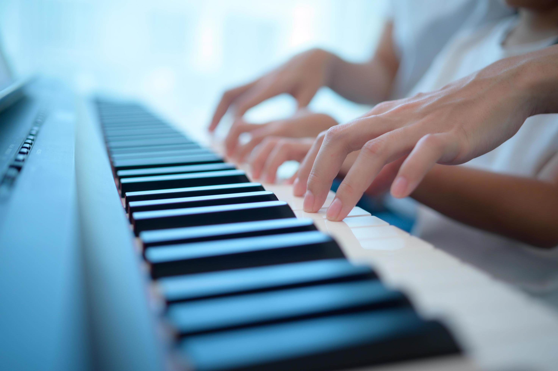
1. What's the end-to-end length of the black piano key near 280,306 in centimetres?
It measures roughly 9.3 centimeters.
